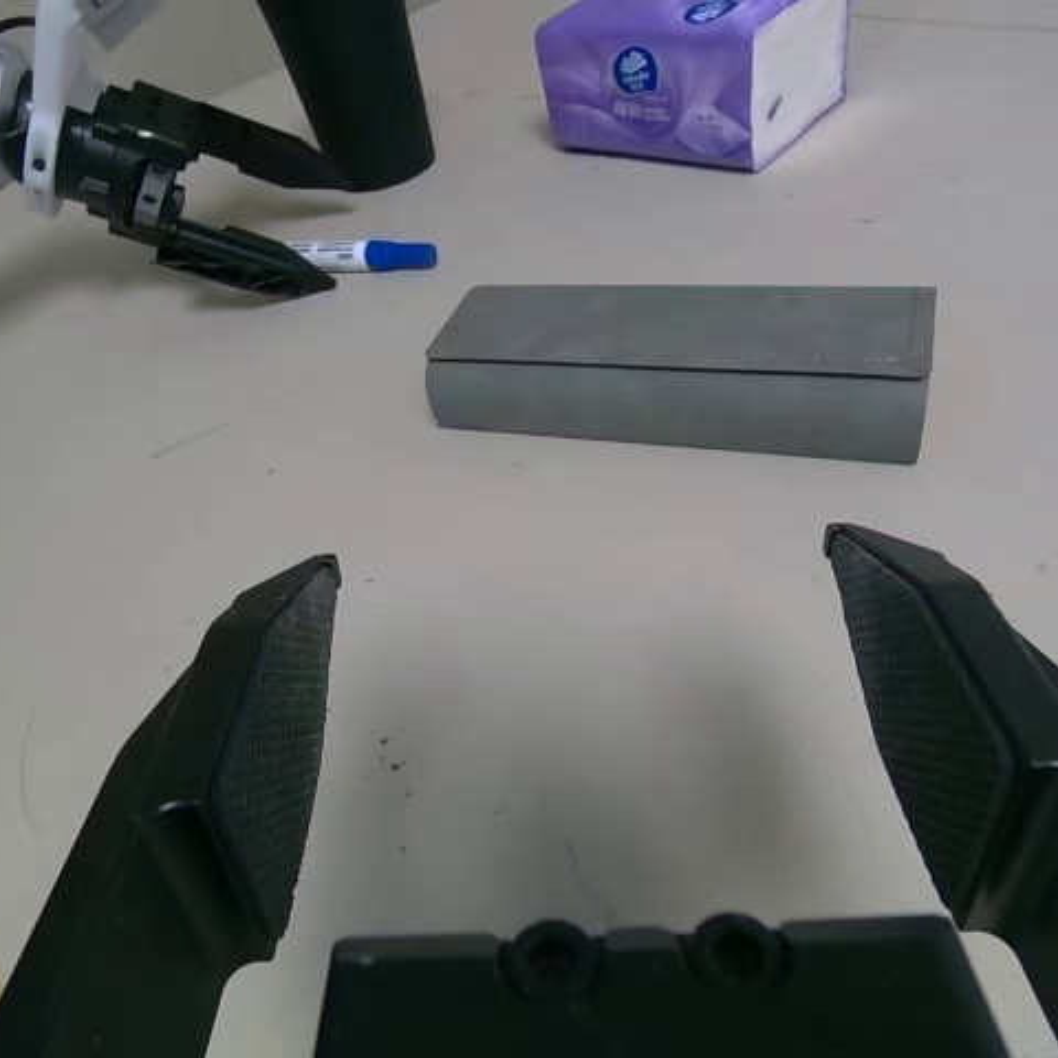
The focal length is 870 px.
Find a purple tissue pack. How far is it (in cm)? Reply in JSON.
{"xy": [713, 82], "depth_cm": 37.6}
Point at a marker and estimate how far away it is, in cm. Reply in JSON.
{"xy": [336, 254], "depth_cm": 40.1}
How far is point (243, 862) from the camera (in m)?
0.086
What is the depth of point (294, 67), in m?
0.435
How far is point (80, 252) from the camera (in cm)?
49.7
